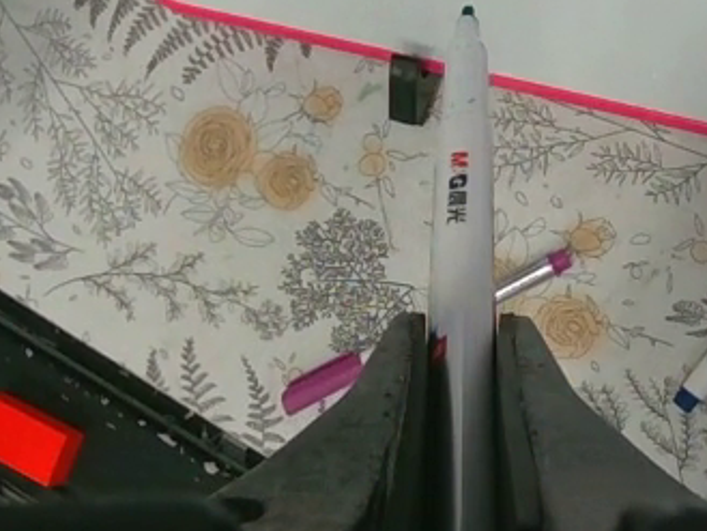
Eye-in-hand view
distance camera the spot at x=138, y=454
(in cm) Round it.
45
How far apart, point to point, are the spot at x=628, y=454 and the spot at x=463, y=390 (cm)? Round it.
3
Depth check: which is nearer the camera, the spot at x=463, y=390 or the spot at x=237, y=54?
spot at x=463, y=390
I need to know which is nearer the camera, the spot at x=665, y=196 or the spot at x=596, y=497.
spot at x=596, y=497
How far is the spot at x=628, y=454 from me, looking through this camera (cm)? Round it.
9
